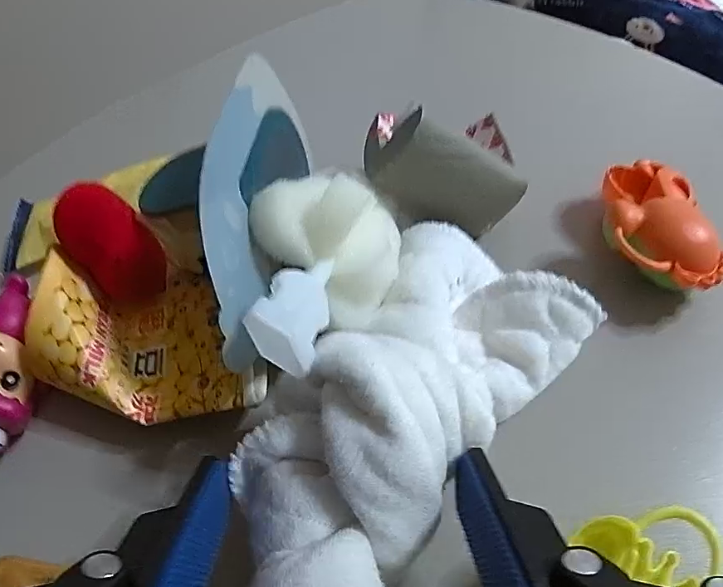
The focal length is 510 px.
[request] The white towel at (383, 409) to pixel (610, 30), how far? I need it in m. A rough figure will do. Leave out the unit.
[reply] 0.55
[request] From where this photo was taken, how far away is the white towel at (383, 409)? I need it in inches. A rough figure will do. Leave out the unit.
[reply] 4
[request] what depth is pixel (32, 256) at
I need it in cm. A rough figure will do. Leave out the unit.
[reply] 20
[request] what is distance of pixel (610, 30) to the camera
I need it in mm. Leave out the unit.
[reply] 460
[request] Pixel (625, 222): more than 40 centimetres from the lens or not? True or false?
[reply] False.
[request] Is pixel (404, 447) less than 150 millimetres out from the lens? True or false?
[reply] True.
